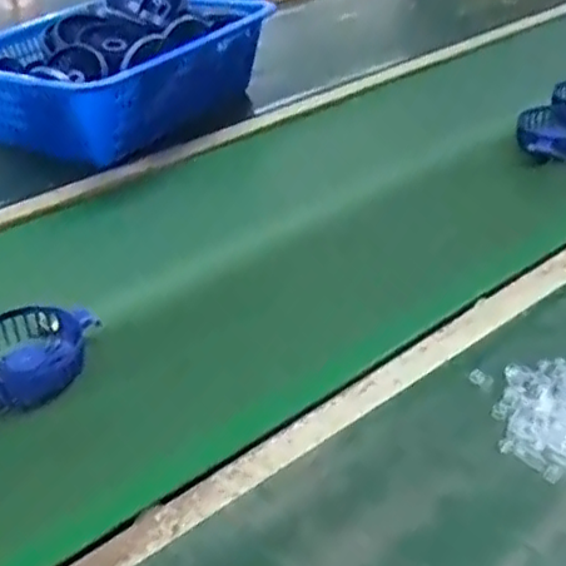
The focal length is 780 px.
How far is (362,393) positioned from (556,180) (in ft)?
1.319

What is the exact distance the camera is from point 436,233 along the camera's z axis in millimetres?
919

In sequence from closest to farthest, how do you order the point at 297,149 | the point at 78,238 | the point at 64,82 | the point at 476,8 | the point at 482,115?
the point at 64,82, the point at 78,238, the point at 476,8, the point at 482,115, the point at 297,149

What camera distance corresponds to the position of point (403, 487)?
48.3 centimetres

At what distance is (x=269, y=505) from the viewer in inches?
18.42

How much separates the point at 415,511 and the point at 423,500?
0.040 ft

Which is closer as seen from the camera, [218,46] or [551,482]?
[551,482]

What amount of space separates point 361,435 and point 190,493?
115 mm

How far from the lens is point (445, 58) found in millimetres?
1462

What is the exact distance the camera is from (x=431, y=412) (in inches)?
21.12

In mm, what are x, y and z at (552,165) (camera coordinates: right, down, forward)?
(284, -123, 829)

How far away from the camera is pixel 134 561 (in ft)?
1.459

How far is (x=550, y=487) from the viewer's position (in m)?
0.485

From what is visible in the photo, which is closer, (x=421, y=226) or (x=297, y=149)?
(x=421, y=226)

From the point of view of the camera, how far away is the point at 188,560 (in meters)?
0.438

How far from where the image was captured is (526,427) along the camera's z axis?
0.516m

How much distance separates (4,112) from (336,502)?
0.642m

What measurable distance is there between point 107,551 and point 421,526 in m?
0.181

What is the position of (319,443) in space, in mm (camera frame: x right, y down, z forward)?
(24, 104, 515)

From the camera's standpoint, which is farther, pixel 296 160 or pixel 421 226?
pixel 296 160

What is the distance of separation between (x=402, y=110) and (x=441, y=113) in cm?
7.9

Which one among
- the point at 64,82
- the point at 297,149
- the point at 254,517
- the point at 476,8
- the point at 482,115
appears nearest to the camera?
the point at 254,517

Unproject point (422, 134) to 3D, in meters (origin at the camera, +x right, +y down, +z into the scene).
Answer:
(0.300, -0.319, 1.681)
